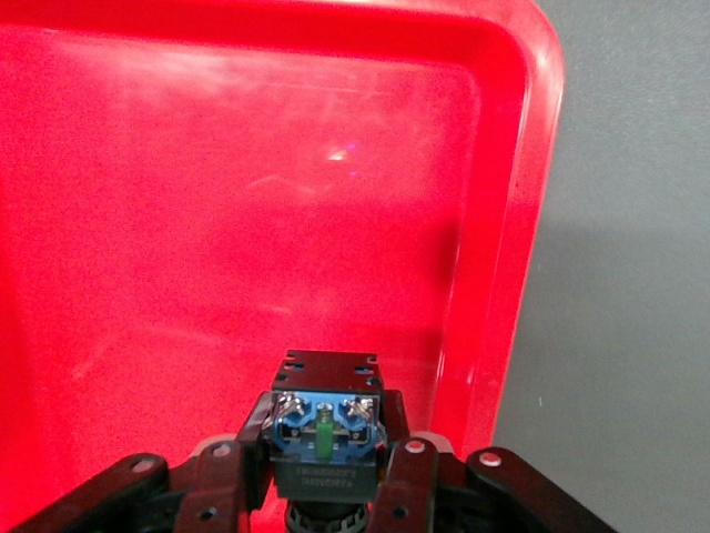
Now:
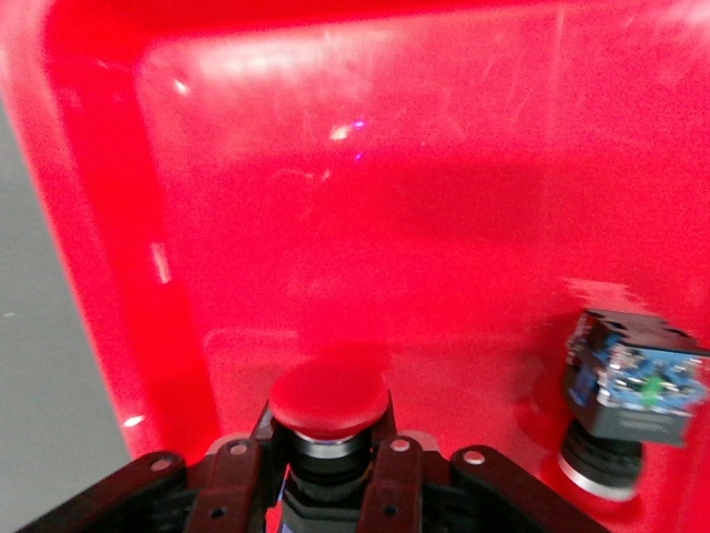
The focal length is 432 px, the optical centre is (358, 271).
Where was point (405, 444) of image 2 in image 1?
on the gripper
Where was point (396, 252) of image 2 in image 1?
[180, 227]
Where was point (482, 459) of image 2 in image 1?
on the gripper
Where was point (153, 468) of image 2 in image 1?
on the gripper
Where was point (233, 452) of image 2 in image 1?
on the gripper
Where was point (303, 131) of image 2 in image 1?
[108, 118]
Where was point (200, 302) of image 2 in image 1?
[15, 247]
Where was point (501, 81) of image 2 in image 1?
[262, 104]
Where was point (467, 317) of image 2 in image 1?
[238, 290]
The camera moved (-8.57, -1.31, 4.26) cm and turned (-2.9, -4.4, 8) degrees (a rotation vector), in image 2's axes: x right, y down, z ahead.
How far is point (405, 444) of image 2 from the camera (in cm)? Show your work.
Same point in image 1: it moves with the camera, so can't triangulate
Estimated depth ≈ 11.9 cm
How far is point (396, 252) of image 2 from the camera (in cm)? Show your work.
Same point in image 1: (180, 227)
Lens distortion: small
Corrected for the turn = (180, 227) rotated by (2.9, 4.4, -8) degrees = (211, 229)
Parallax in x = 211 − 396 = -185 px
Pixels from centre = 211 − 358 = -147 px
Depth = (focal length × move right − pixels from centre × move ahead) / parallax = (432 × (-8.57) − (-147) × 4.26) / (-185) = (-3702.24 − (-626.22)) / (-185) = -3076.02 / (-185) = 16.6 cm
